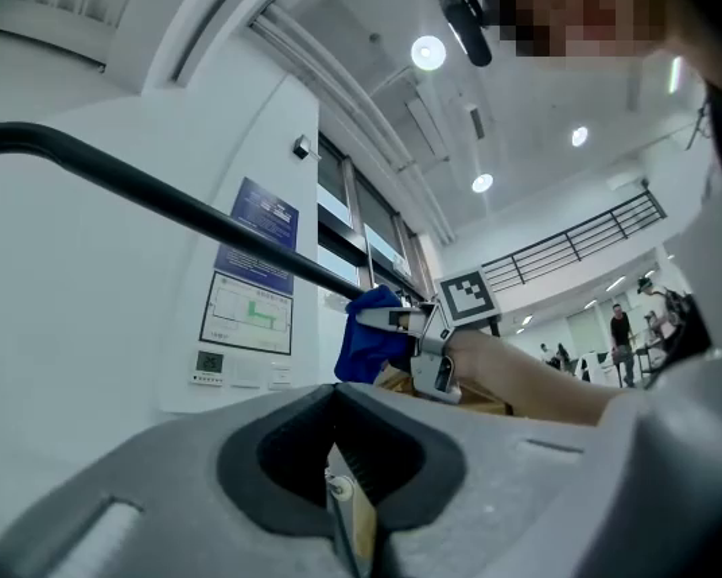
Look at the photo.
Q: For the log: distance between the spot at pixel (420, 231) and the spot at pixel (380, 266)?
a: 5.8 metres
b: 3.1 metres
A: b
Q: Tell me the distance from the viewpoint to the spot at pixel (433, 247).
a: 2.1 metres
b: 4.7 metres
A: b
Q: What depth does the camera see the spot at pixel (380, 266) at?
a: 5.1 metres
b: 3.4 metres
c: 7.7 metres
d: 2.2 metres
A: d
Q: For the spot at pixel (420, 231) and the spot at pixel (411, 329), whose distance to the camera is larger?
a: the spot at pixel (411, 329)
b: the spot at pixel (420, 231)
A: b
